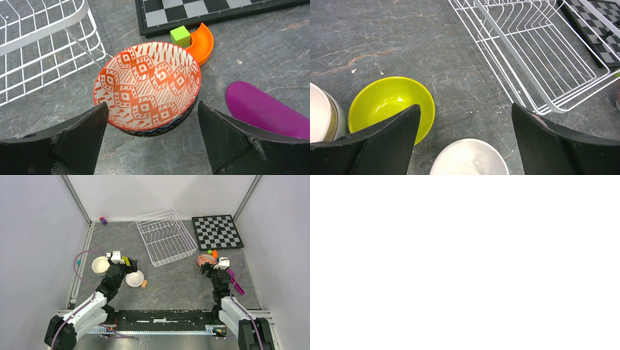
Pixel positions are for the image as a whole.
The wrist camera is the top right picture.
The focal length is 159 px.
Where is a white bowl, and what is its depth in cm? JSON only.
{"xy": [469, 158], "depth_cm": 25.1}
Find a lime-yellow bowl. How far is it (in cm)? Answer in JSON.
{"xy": [390, 104], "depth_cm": 26.3}
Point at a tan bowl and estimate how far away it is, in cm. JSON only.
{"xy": [321, 116], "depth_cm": 16.7}
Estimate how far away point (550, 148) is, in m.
0.081
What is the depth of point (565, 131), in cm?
8.3
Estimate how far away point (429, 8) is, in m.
0.408
